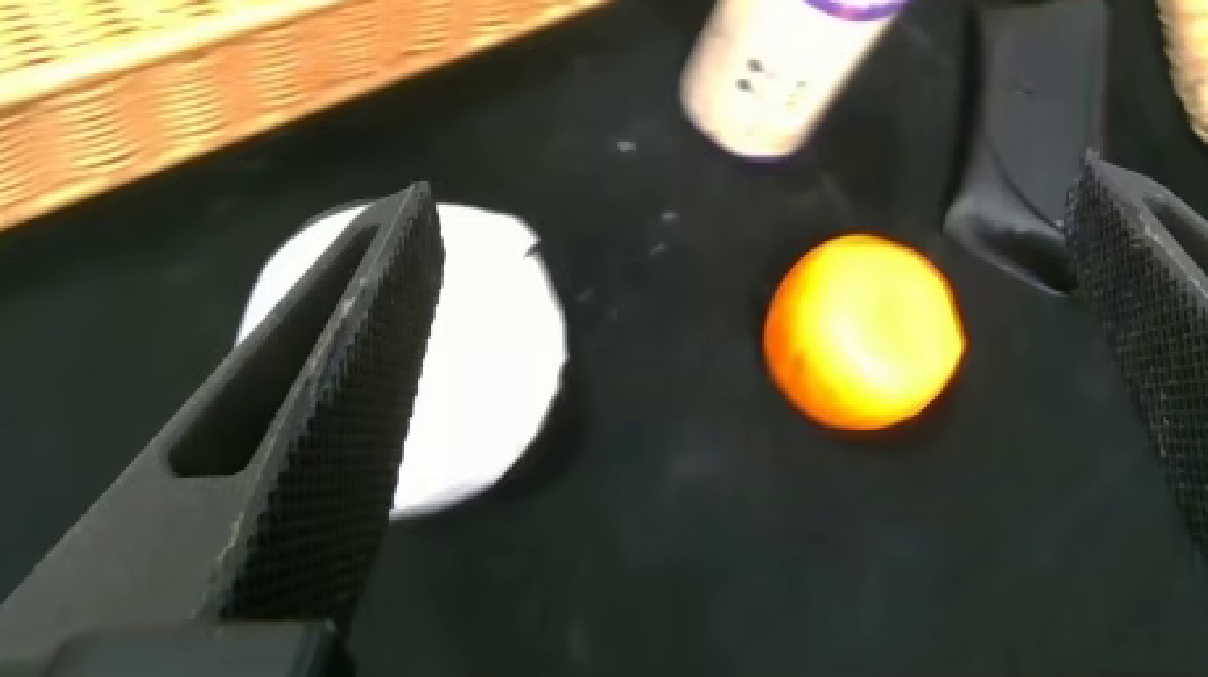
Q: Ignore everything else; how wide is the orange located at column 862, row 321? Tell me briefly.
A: The orange located at column 862, row 321 has a width of 0.08m.
